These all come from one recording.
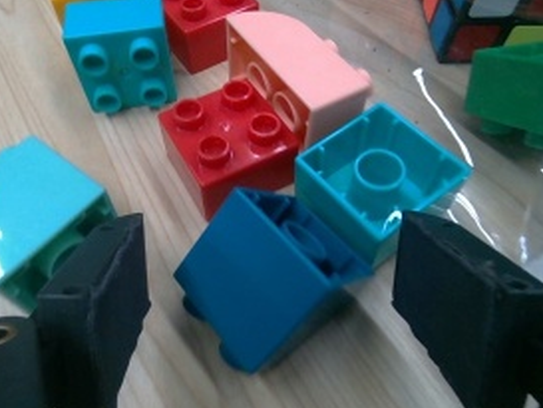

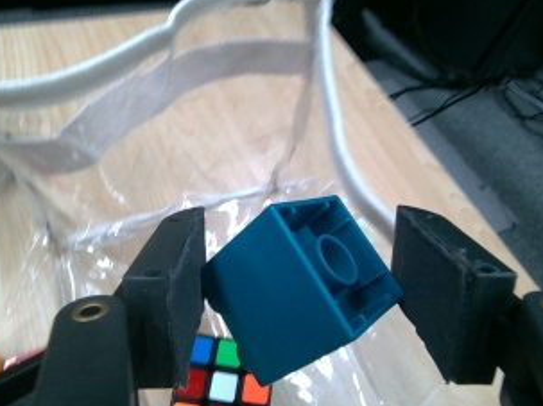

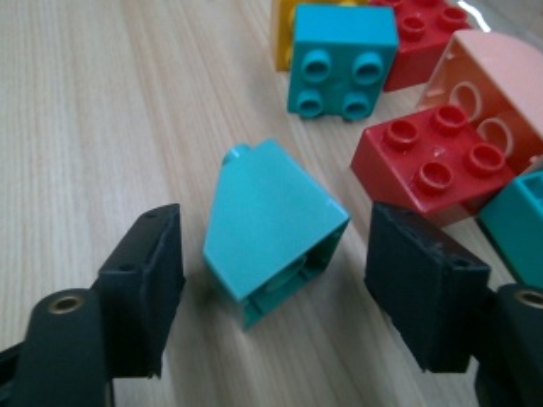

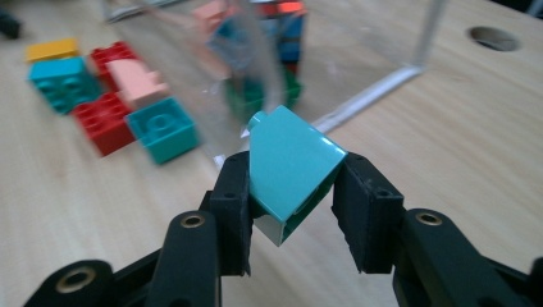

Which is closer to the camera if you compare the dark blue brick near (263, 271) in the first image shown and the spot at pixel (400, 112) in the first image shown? The dark blue brick near (263, 271) in the first image shown
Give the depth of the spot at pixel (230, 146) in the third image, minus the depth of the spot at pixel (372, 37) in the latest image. -15.1cm
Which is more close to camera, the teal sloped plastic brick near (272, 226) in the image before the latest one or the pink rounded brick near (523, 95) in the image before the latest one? The teal sloped plastic brick
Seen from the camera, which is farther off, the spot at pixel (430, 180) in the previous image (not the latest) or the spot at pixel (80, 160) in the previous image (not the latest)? The spot at pixel (80, 160) in the previous image (not the latest)
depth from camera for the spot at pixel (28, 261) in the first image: 8.9cm
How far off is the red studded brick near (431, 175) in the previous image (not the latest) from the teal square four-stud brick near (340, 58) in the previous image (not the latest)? 4.6cm
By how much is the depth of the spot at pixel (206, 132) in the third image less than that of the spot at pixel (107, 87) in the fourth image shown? 8.3cm
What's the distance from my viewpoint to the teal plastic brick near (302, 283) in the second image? 6.9cm
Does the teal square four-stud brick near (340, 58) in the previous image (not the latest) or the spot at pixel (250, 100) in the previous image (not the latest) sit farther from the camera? The spot at pixel (250, 100) in the previous image (not the latest)
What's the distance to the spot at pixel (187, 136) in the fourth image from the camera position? 17.4cm
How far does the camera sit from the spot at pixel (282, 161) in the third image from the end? 38.0cm
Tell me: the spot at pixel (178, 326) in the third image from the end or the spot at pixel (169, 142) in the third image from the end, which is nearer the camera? The spot at pixel (178, 326) in the third image from the end
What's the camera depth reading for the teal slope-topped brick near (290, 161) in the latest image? 7.7cm
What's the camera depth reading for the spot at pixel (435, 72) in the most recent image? 24.8cm
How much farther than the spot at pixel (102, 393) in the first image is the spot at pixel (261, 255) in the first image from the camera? 3.2cm
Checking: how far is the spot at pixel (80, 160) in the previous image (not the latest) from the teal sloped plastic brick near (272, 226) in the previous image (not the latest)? 8.4cm
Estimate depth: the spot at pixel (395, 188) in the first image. 11.1cm
